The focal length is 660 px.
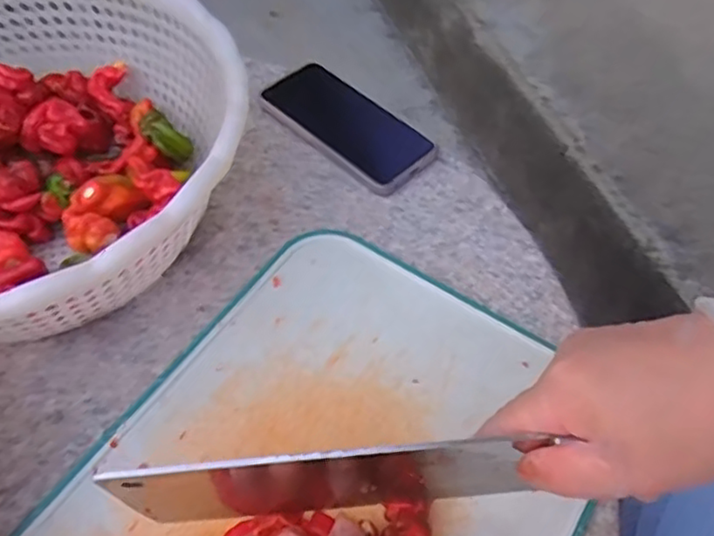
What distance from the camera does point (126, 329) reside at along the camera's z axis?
1.525 feet

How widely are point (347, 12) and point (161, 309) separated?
4.738 feet

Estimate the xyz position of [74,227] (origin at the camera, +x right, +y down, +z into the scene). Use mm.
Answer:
(-204, -29, 477)

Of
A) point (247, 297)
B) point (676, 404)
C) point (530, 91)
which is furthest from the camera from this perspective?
point (530, 91)

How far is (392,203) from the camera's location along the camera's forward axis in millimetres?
543

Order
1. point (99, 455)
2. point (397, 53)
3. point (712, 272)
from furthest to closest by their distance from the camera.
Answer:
point (397, 53) → point (712, 272) → point (99, 455)

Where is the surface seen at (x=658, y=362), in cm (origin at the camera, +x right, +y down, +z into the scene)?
(12.1, 3.8, 26.4)

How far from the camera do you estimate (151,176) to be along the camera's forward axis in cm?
47.9

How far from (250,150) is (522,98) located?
2.413ft

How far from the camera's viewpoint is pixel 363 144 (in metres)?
0.56

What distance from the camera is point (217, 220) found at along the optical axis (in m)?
0.53

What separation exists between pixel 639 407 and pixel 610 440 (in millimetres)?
18

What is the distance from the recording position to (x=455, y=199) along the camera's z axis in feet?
1.80

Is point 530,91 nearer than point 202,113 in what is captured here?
No

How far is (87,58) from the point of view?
56.5cm

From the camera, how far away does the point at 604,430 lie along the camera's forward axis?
264 millimetres

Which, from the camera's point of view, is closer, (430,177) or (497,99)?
(430,177)

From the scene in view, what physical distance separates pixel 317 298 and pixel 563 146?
746 millimetres

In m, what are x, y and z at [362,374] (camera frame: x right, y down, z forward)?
(0.004, 0.072, 0.447)

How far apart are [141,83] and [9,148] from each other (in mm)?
121

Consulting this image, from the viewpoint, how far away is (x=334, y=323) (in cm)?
46.9

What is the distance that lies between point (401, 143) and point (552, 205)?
0.67 m
